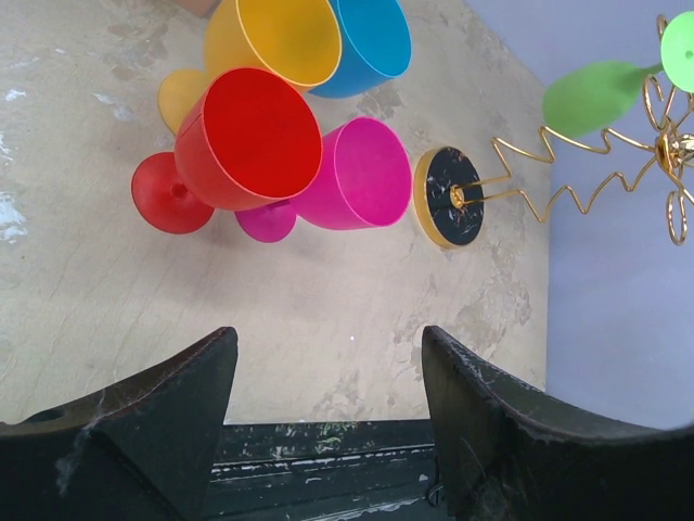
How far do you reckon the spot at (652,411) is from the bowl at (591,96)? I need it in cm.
Just about 57.3 cm.
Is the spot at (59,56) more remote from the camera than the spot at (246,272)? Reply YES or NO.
NO
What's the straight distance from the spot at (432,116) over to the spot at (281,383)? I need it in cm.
Just about 45.3 cm.
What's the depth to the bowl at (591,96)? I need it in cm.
Somewhere near 48.2 cm.
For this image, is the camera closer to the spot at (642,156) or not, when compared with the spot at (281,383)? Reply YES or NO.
NO
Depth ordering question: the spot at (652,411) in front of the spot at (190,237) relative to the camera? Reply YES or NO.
NO
